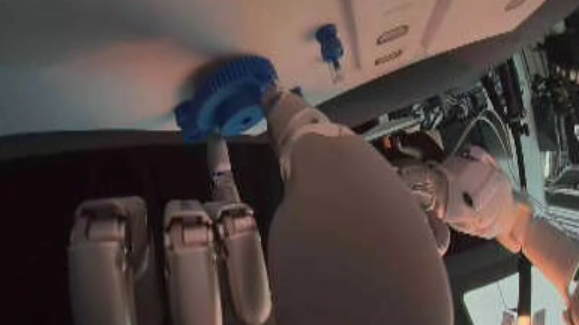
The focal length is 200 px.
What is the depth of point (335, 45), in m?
0.104
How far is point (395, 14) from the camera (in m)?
0.089
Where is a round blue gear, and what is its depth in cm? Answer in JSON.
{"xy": [227, 102], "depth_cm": 12.1}
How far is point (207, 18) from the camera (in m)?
0.074
